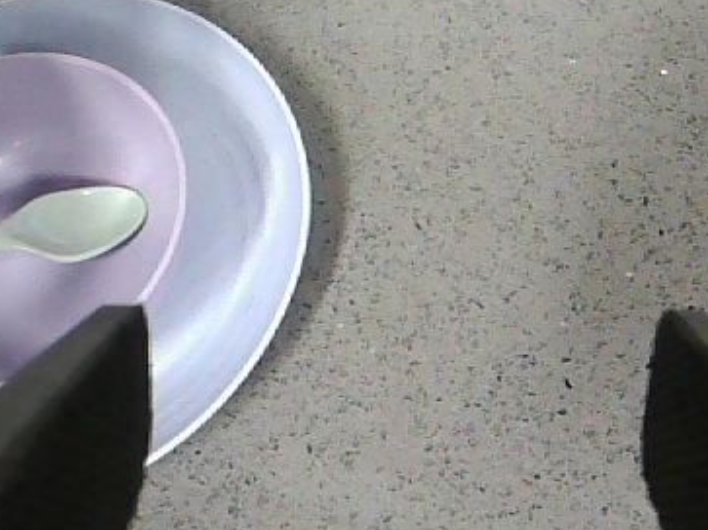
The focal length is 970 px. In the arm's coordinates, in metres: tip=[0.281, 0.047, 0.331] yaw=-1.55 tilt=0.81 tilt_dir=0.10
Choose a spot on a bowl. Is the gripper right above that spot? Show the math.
Bowl: at (10, 129)
Spot straight below the gripper: (449, 513)
Error right in the image ≈ -0.183 m
Error up in the image ≈ 0.148 m
Image right, in the arm's axes = (cos(yaw), sin(yaw)) = (cos(-1.55), sin(-1.55)) = (0.021, -1.000)
Image up, in the arm's axes = (-sin(yaw), cos(yaw)) = (1.000, 0.021)
Move = error right × image right + error up × image up = -0.183 × (0.021, -1.000) + 0.148 × (1.000, 0.021) = (0.144, 0.186) m
New position = tip + move = (0.281, 0.047) + (0.144, 0.186) = (0.425, 0.233) m
Length of the move = √(0.144² + 0.186²) = 0.235 m
Lined up (within 0.02 m)? 0.235 ≥ 0.02, so no
